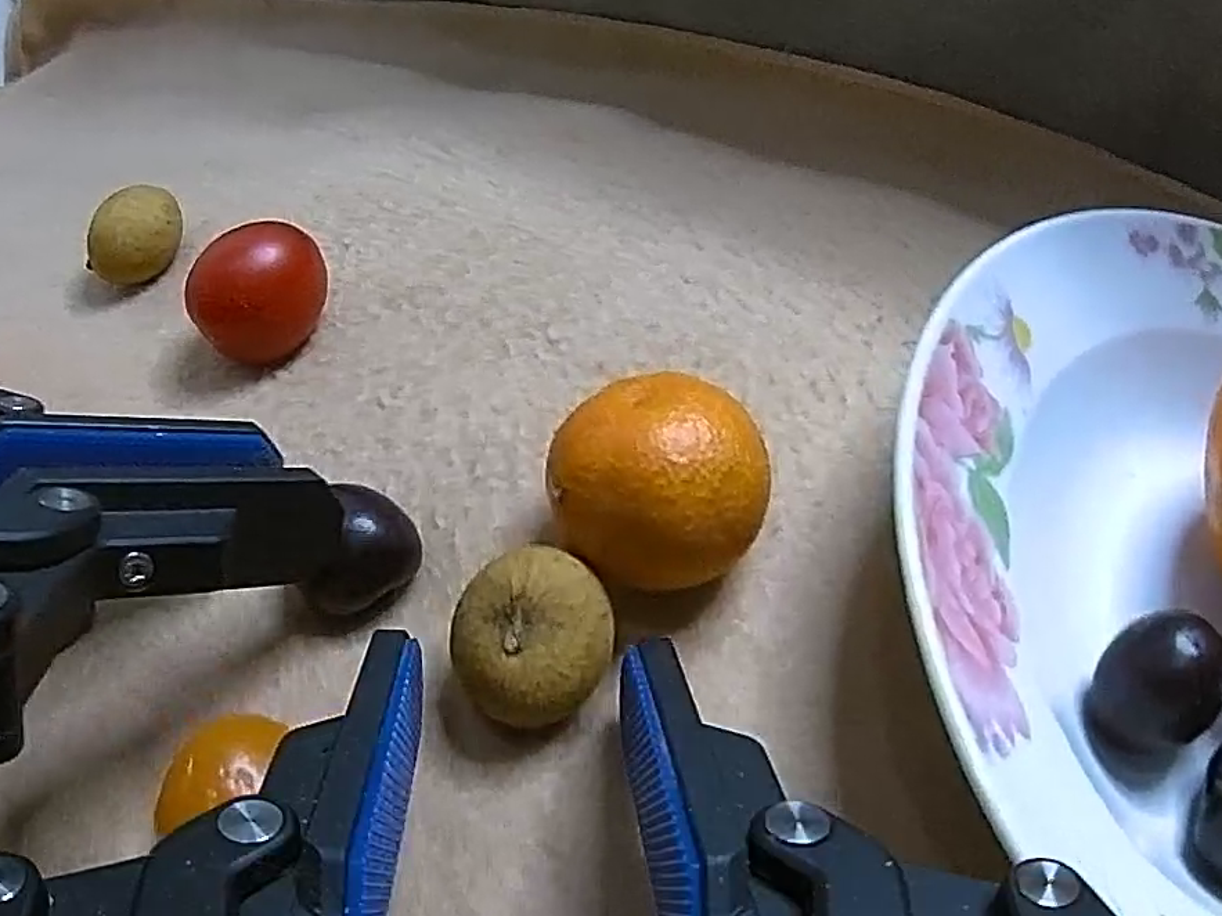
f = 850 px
The flowered white plate @ column 1062, row 379 is the destination. Which way should the large orange @ column 655, row 473 be pushed: left or right?
(a) right
(b) left
(a)
Would the gripper, opening to 0.02 m, be too small for the large orange @ column 655, row 473?
(a) Yes
(b) No
(a)
